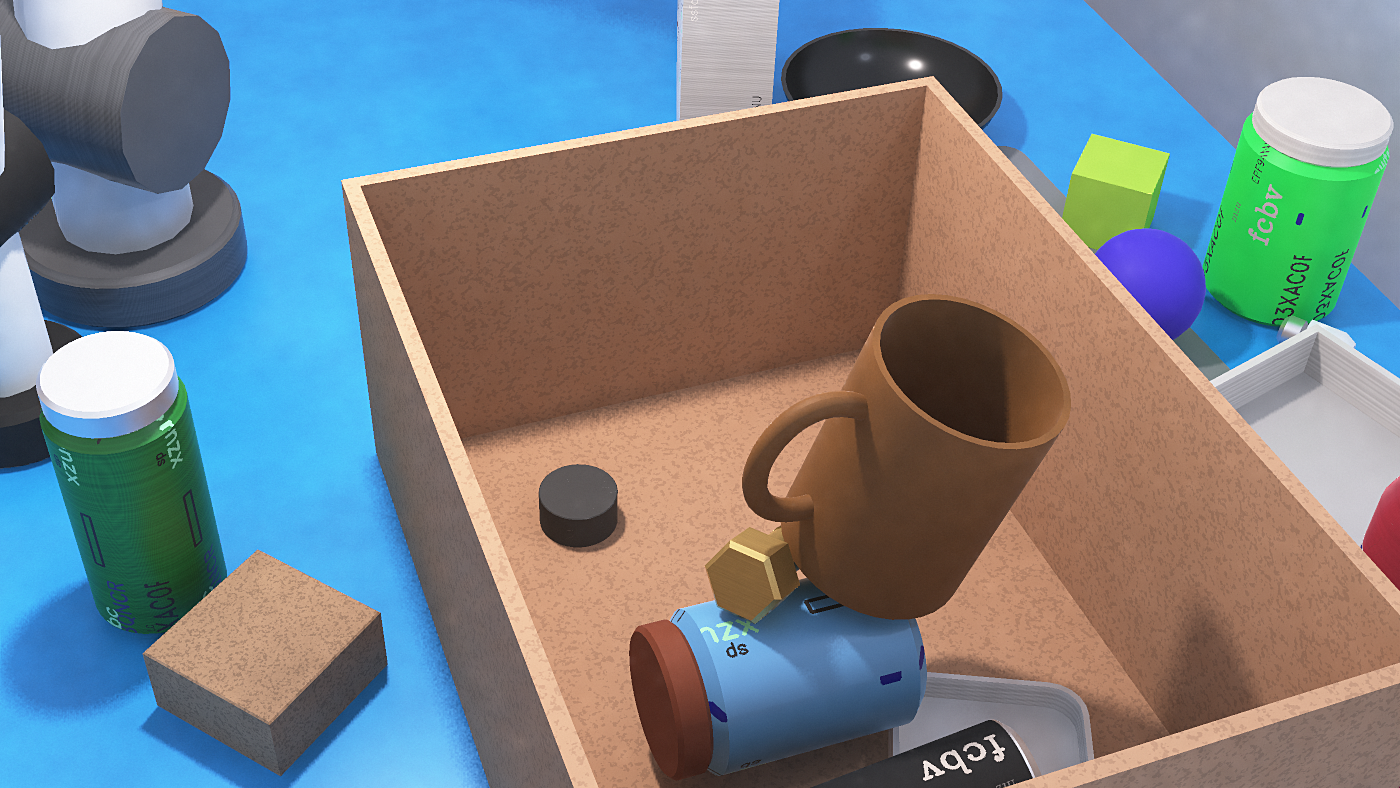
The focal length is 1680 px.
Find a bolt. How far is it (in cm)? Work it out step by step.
Location: (753, 574)
Opposite edges: (716, 603), (788, 546)
Apparent size = √((788 - 716)² + (603 - 546)²) = 92 px
True size ≈ 3.8 cm
Depth = focal length · true size / apparent size = 1680 · 3.8 / 92 = 69.4 cm
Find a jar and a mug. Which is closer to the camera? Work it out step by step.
Jar: at (131, 478), depth ≈ 71.0 cm
Mug: at (904, 471), depth ≈ 62.5 cm
Depths: 62.5 < 71.0
Closer to the camera: mug
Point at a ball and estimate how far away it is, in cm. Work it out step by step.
Location: (1158, 275)
Opposite edges: (1125, 232), (1198, 313)
Apparent size = √((1198 - 1125)² + (313 - 232)²) = 109 px
True size ≈ 6.0 cm
Depth = focal length · true size / apparent size = 1680 · 6.0 / 109 = 92.5 cm
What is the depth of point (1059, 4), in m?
1.26
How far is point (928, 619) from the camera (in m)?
0.80
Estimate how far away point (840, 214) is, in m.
0.88
